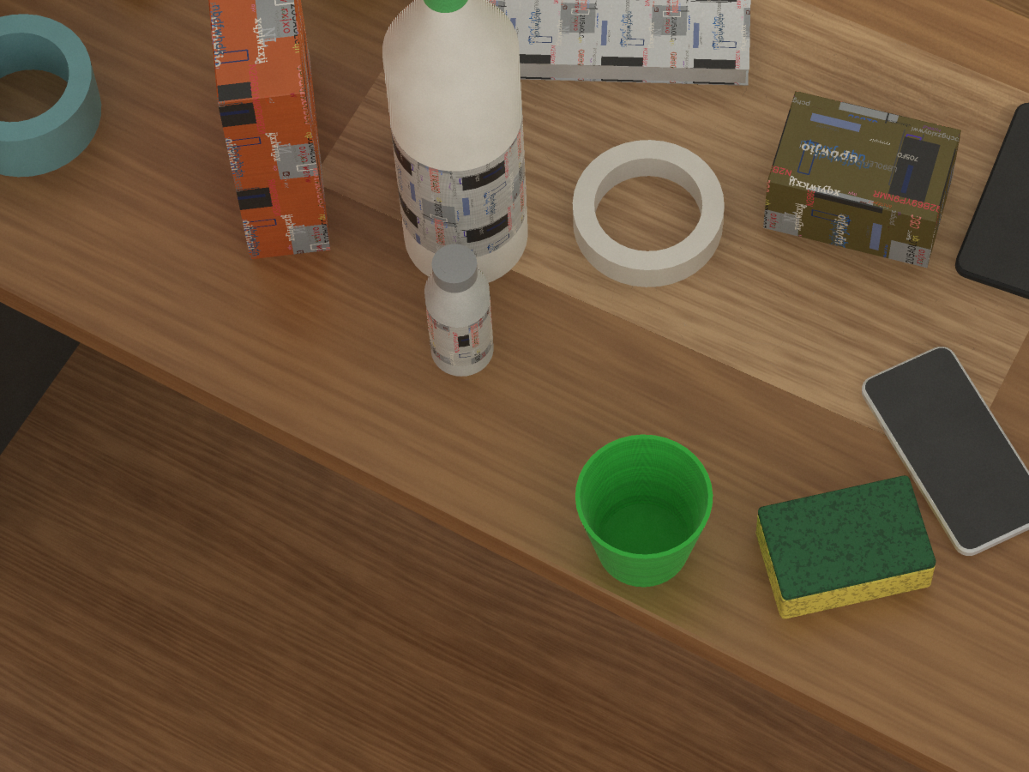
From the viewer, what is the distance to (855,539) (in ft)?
6.622

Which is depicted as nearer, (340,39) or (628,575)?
(628,575)

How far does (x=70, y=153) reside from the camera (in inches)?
86.96

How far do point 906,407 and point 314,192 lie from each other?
1.413ft

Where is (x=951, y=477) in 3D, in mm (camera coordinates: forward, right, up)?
(2070, 294, -62)

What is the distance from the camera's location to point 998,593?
203.9 centimetres

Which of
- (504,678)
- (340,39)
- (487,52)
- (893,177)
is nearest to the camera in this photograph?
(487,52)

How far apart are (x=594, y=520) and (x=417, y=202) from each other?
24.7 cm

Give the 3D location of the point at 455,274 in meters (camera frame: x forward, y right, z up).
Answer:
(2.027, -0.039, 0.074)

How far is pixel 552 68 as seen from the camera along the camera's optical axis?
2.224 m

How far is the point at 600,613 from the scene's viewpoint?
2818mm

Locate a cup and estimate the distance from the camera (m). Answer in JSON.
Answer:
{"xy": [643, 507], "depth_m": 2.071}

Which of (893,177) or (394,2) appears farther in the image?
(394,2)

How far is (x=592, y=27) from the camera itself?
7.319 ft

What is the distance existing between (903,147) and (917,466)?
22.5 centimetres

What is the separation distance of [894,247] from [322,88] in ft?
1.421

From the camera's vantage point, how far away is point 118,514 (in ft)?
9.445

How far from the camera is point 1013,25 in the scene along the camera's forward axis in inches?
88.46
